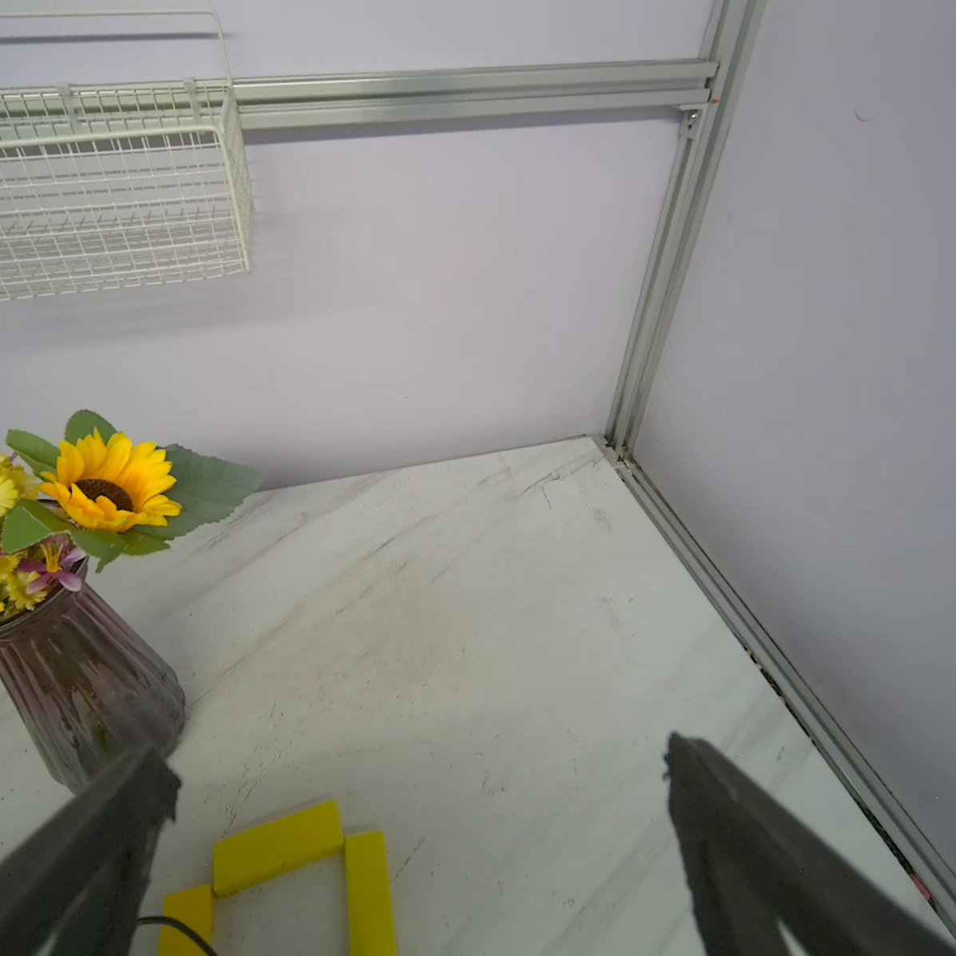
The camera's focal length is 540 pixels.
(1) Which side would I find the yellow block at column 259, row 854 on relative to my fingers, left or right? Tell me briefly.
Solution: Left, that's it.
(2) Relative to the gripper, how far over to the left or right is the yellow bar at column 190, row 904? Tell me briefly.
Solution: 152 millimetres to the left, roughly.
(3) how far is the yellow block at column 259, row 854 in front of gripper along the direction its pointing
Tell me briefly.
Solution: Approx. 166 millimetres.
(4) Would the gripper still be short of the yellow bar at column 190, row 904 after advancing 300 millimetres in the direction it points?
Solution: no
